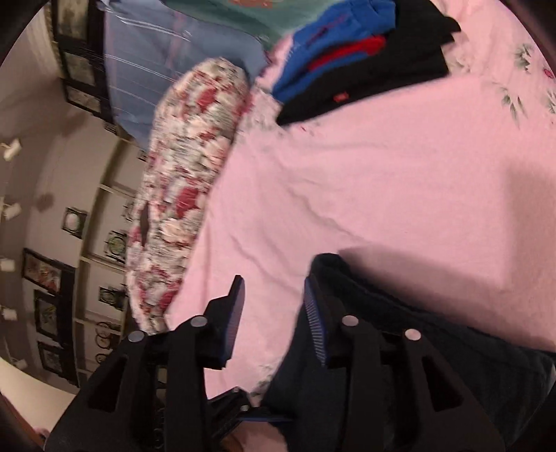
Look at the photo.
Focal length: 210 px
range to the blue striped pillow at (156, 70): 60.5 centimeters
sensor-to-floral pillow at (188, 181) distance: 48.6 centimeters
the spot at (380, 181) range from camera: 19.0 centimeters
